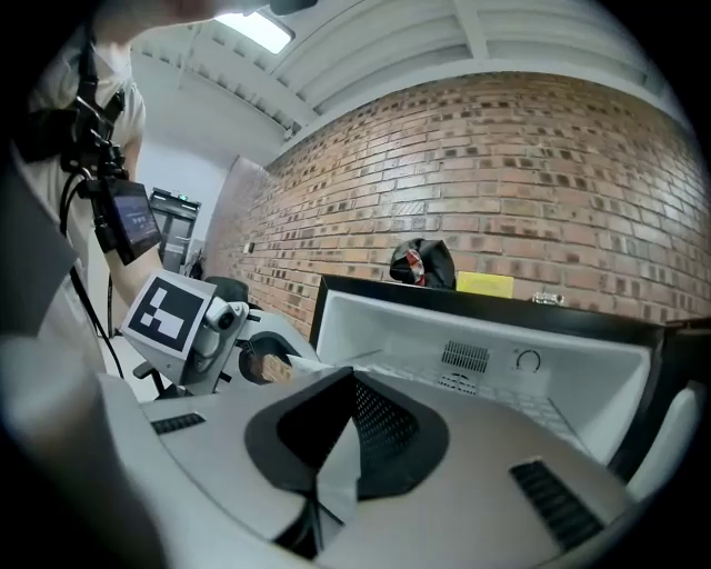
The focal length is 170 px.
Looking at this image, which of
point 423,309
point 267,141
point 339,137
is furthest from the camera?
point 267,141

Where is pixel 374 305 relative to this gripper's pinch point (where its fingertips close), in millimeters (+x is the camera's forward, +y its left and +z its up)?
(84, -32, 28)

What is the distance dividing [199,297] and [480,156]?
2.592ft

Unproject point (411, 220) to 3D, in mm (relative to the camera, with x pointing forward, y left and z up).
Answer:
(547, -203, 217)

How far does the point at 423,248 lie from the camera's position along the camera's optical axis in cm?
26.5

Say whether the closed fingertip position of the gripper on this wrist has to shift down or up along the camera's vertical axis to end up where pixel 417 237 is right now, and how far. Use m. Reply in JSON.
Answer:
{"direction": "up", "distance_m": 0.205}

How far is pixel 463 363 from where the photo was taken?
28.2 cm

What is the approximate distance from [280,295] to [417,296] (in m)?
0.946

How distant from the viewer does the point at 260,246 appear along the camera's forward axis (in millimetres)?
1279

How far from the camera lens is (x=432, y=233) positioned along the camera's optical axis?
0.499 meters

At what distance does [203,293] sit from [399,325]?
36.9 cm

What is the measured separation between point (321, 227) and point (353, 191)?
9.30 inches

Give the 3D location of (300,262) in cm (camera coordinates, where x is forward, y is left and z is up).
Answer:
(88.2, 28.4, 10.9)

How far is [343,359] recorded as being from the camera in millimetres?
275

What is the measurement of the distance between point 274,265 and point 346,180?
2.268ft

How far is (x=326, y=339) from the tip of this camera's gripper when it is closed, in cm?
14.3

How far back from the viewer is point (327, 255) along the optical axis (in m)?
0.763

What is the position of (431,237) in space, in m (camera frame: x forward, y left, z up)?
(0.499, -0.250, 0.146)

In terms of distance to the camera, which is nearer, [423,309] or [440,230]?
[423,309]

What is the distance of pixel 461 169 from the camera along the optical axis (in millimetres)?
455

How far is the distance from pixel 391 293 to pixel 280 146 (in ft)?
7.475

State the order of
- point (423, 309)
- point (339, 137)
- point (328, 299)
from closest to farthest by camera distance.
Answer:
point (423, 309)
point (328, 299)
point (339, 137)

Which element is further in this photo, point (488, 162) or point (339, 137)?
point (339, 137)

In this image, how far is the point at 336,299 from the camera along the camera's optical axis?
23.8 centimetres

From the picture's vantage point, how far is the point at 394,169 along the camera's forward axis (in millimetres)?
616

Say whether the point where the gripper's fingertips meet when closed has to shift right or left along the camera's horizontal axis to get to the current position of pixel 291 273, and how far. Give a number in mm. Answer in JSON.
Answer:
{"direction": "left", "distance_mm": 340}
